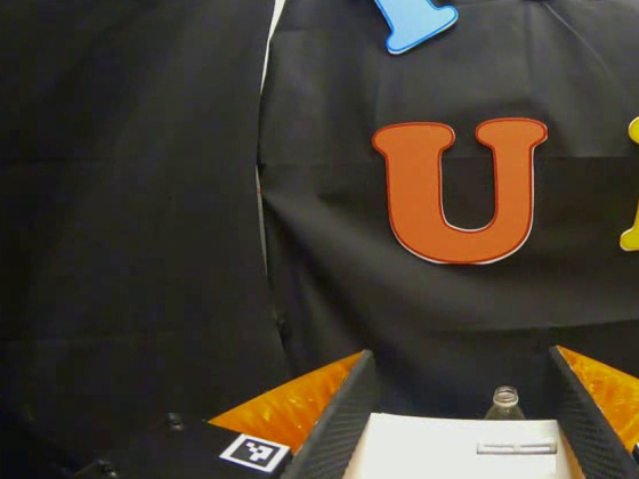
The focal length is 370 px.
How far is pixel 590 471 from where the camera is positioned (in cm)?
6.5

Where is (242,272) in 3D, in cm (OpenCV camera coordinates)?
(-16.4, 7.5, 74.6)

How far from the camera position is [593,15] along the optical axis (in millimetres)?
387

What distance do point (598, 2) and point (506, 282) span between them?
2.048 feet

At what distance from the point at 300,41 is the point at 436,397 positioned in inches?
35.25

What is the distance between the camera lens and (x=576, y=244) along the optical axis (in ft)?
1.58

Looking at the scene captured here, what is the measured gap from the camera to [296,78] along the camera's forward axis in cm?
71.5

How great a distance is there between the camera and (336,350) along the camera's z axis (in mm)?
753

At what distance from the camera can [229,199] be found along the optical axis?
71.8cm

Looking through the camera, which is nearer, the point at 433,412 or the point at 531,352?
the point at 531,352

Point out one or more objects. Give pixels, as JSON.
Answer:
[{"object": "small bottle", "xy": [504, 403]}]

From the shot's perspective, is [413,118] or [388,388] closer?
[413,118]

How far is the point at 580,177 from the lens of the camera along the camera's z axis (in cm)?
46.1

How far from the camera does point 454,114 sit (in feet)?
1.83

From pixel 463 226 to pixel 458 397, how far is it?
39.2 centimetres

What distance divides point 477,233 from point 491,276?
89 millimetres

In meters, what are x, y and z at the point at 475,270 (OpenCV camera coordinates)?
(0.261, 0.064, 0.578)
